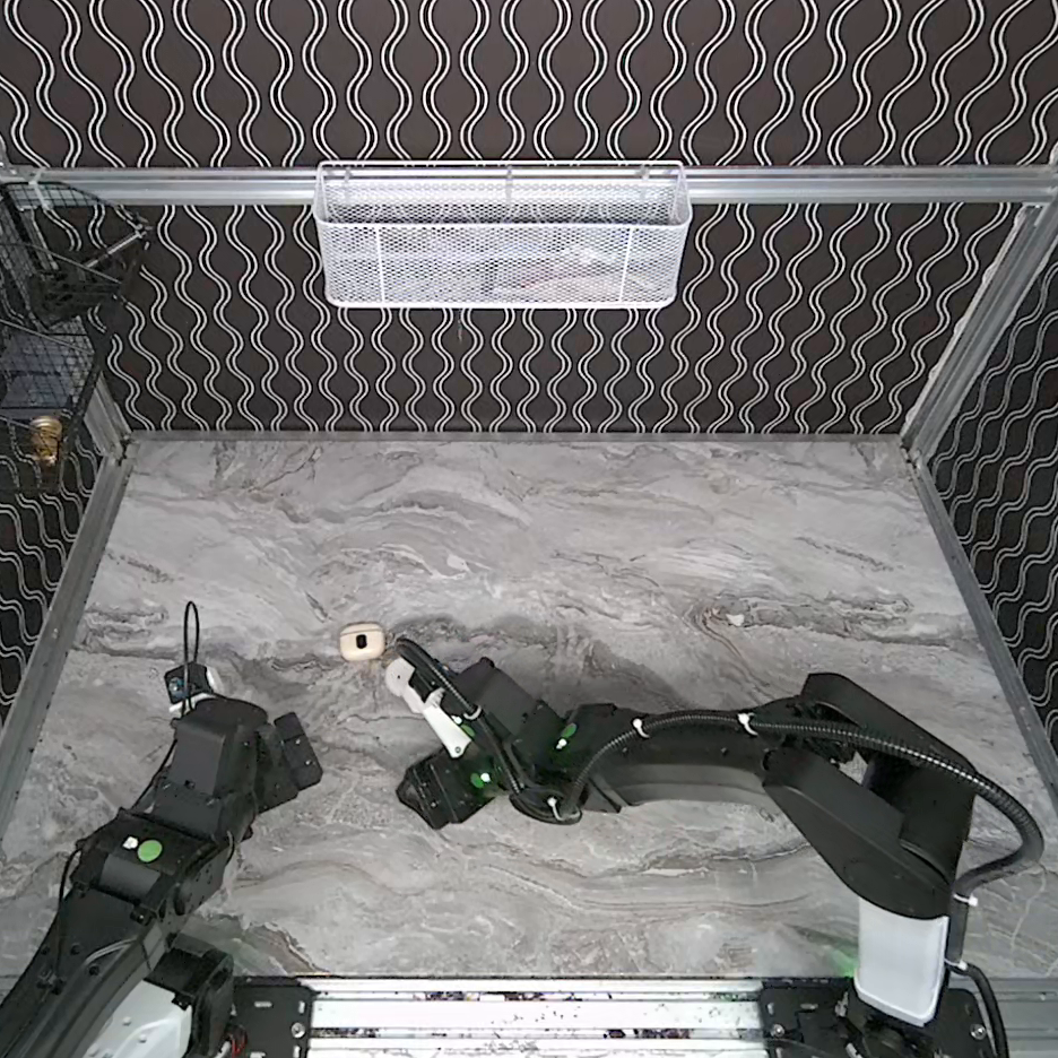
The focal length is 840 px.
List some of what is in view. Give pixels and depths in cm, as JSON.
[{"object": "beige earbud charging case", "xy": [358, 643], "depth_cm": 99.2}, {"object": "aluminium base rail", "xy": [366, 1033], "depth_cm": 77.2}, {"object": "brass fitting in basket", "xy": [46, 428], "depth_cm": 83.3}]
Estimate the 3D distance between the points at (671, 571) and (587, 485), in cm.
17.4
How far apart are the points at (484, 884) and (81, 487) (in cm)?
78.6
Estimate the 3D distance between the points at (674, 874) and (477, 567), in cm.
42.6
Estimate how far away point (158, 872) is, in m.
0.562
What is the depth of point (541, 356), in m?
1.170
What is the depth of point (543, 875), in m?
0.852
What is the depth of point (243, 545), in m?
1.107
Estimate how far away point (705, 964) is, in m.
0.803
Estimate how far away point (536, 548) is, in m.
1.103
